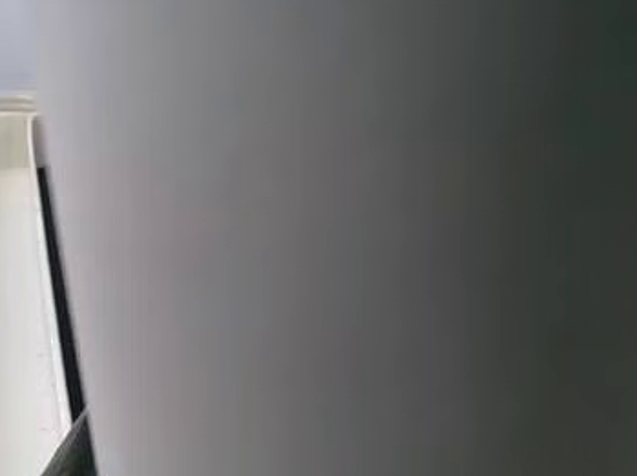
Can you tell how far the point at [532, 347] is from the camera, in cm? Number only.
5
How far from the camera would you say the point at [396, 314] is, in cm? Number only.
5
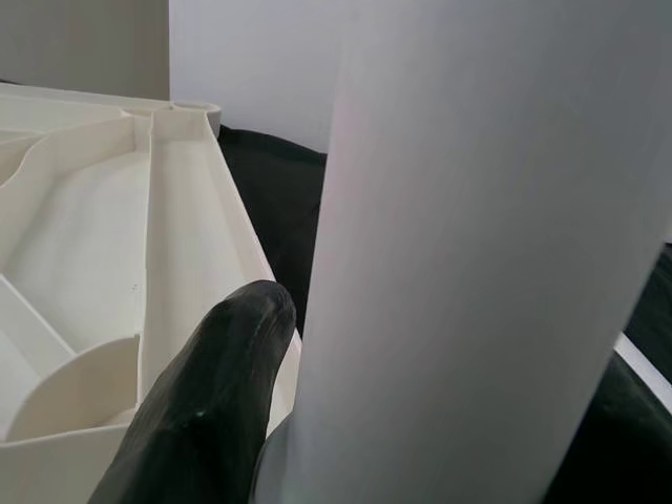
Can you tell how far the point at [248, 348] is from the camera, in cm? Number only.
7
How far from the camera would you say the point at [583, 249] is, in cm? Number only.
5
